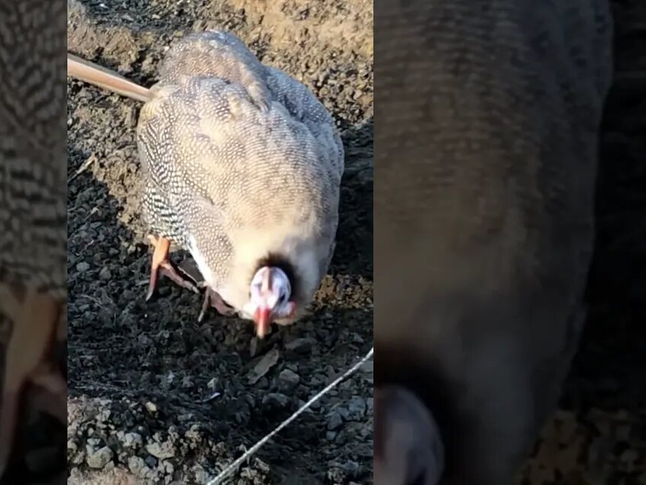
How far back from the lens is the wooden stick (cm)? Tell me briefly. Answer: 108.8 centimetres from the camera.
